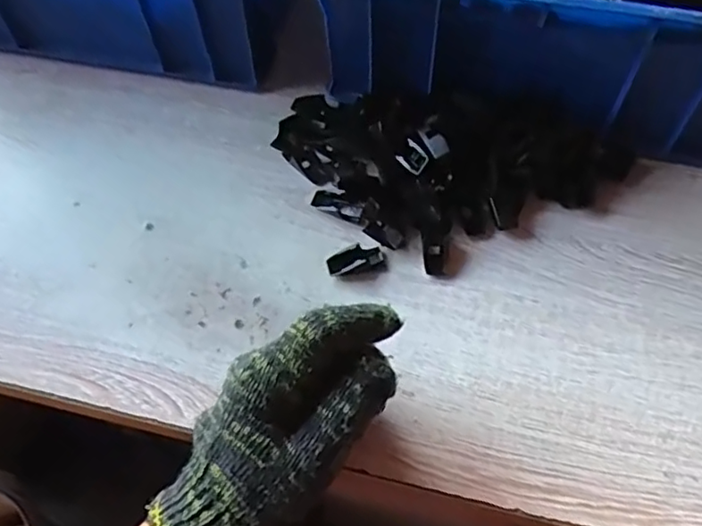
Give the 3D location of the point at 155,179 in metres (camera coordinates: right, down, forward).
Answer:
(-0.160, -0.068, 0.489)

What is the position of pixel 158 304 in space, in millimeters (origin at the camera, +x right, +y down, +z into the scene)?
(-137, 29, 425)

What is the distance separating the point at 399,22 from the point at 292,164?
13.7 centimetres

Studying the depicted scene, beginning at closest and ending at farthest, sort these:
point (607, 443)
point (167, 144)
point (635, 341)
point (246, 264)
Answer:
point (607, 443), point (635, 341), point (246, 264), point (167, 144)

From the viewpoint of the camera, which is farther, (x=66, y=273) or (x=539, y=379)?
(x=66, y=273)

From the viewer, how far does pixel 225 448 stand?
0.964ft

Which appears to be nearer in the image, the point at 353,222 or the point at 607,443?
the point at 607,443

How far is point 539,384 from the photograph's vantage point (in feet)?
1.25

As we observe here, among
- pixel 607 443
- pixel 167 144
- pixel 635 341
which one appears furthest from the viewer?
pixel 167 144

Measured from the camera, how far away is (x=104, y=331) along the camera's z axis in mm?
406

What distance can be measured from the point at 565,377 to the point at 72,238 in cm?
36.8

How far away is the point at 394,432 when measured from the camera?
36.2 centimetres

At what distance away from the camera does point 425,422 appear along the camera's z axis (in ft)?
1.22

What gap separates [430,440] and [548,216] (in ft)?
0.64

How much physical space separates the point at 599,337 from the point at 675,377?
0.167 feet

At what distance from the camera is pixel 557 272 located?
1.408 ft

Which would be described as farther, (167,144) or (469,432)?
(167,144)

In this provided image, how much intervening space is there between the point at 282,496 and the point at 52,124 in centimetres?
39.3

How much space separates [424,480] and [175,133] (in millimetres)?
350

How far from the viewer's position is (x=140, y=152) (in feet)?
1.66

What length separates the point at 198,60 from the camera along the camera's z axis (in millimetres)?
524

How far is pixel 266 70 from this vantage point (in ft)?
1.79

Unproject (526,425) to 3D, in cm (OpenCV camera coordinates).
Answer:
(10.8, 10.0, 36.8)
